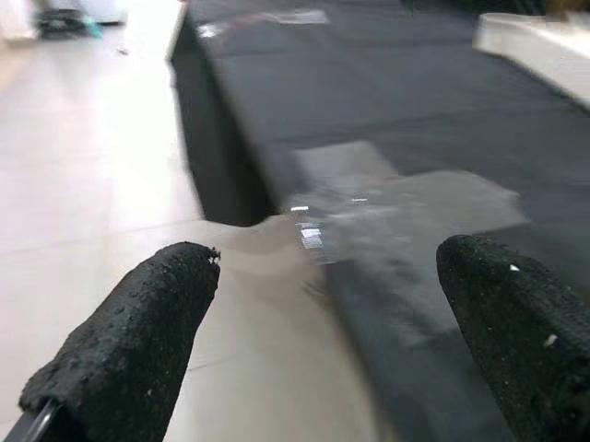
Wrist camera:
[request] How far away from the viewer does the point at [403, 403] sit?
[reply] 13.6 cm
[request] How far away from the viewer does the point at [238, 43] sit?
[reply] 46.7 cm
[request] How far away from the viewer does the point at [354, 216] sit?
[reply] 20.9 cm
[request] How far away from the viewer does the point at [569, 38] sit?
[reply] 38.5 cm
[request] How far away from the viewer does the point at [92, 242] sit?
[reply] 96.3 cm
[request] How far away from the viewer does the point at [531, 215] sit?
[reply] 21.7 cm
